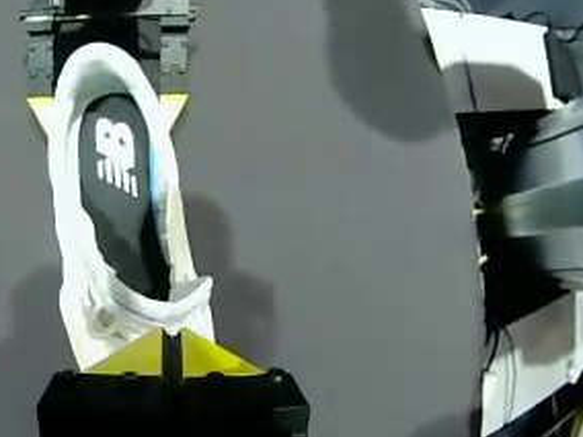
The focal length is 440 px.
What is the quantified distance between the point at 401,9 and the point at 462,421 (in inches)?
18.40

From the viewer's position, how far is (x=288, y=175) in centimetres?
38.3

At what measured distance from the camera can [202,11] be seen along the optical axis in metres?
0.371

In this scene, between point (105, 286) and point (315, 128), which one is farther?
point (315, 128)

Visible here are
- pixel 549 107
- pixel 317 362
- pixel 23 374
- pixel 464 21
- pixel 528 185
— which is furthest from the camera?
pixel 549 107

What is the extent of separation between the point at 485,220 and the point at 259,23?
1.976ft

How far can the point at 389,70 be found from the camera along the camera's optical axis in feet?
1.421

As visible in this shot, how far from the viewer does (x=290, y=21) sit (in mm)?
401

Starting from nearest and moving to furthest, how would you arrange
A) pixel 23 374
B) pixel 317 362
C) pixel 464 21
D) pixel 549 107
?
pixel 23 374, pixel 317 362, pixel 464 21, pixel 549 107

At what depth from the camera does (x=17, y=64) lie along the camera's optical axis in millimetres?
308

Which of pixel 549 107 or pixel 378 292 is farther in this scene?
pixel 549 107

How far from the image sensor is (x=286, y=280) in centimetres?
37.3

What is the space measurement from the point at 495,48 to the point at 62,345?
922 mm

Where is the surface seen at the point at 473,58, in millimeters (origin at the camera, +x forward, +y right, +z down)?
(773, 376, -299)

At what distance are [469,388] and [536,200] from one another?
1.252 ft

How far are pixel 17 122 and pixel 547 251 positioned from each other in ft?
2.617

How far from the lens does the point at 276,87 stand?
1.272ft

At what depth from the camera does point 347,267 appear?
0.394 metres

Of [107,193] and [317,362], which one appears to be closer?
[107,193]

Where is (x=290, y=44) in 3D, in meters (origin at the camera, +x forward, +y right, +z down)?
(0.398, 0.004, -0.167)

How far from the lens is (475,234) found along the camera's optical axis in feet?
1.477

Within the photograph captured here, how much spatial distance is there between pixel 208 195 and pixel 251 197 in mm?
37

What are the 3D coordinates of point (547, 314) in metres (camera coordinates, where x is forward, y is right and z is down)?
(0.788, 0.548, 0.210)
